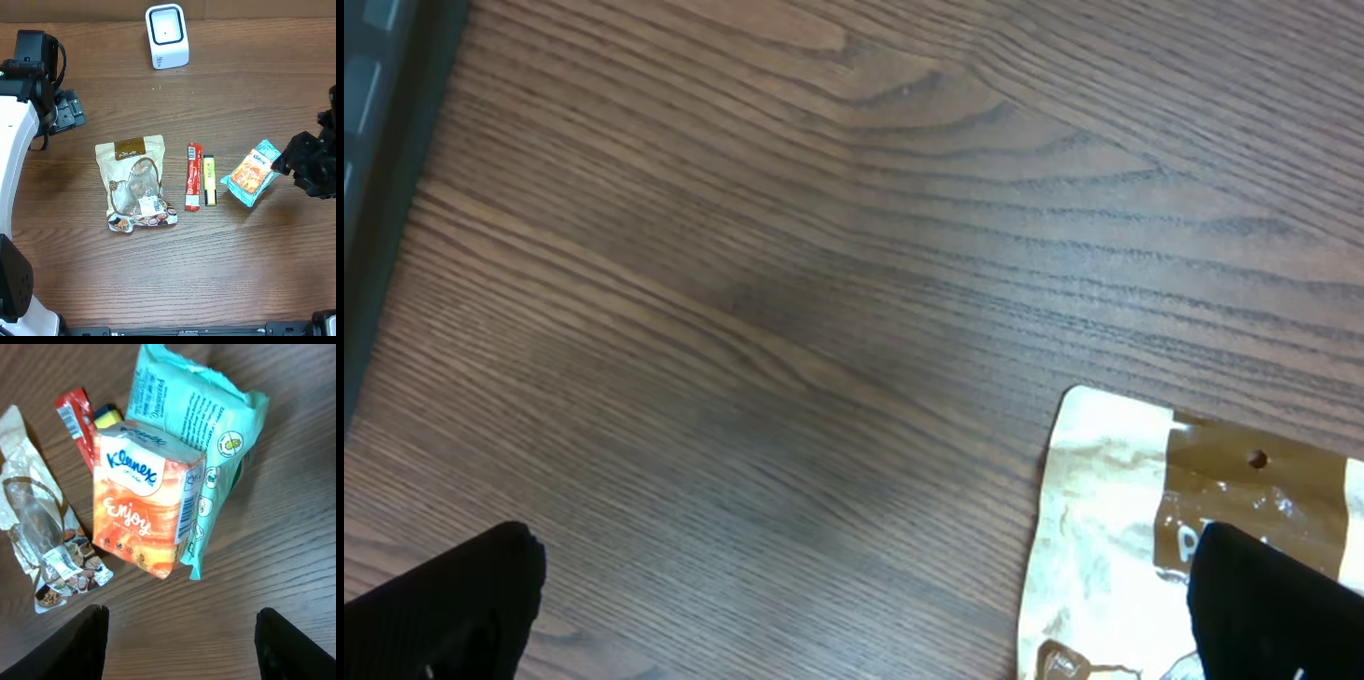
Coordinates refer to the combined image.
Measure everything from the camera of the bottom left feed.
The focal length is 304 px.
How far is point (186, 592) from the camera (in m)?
0.337
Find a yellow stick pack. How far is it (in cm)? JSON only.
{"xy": [107, 414], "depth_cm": 27.6}
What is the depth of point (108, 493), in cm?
16.4
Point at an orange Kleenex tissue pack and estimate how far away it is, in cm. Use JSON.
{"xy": [147, 498], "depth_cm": 15.4}
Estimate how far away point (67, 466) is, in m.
0.334
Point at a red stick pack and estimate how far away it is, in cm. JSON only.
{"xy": [74, 414], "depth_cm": 29.3}
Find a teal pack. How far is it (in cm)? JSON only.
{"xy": [195, 408], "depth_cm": 14.3}
